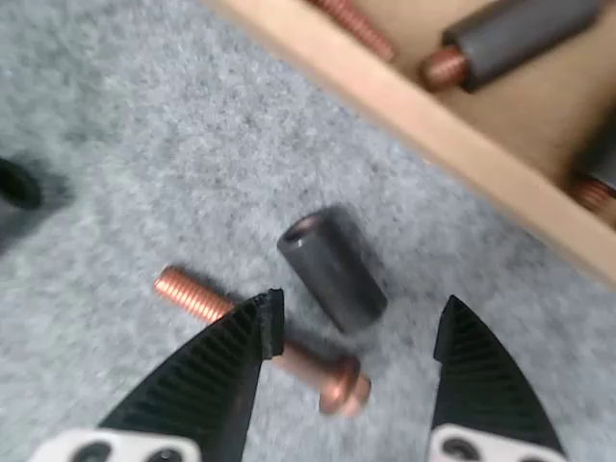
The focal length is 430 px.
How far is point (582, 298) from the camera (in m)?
0.149
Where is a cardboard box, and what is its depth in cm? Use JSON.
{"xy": [414, 106], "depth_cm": 5.9}
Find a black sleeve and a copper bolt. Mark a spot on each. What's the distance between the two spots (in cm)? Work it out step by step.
Black sleeve: at (333, 269), depth ≈ 12.1 cm
Copper bolt: at (193, 295), depth ≈ 13.0 cm
Difference across the image ≈ 4.2 cm
Depth difference = 13.0 − 12.1 = 0.9 cm
Total distance = √(difference across the image² + depth difference²) = √(4.2² + 0.9²) = 4.3 cm
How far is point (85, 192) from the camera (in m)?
0.126
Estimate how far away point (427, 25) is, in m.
0.117
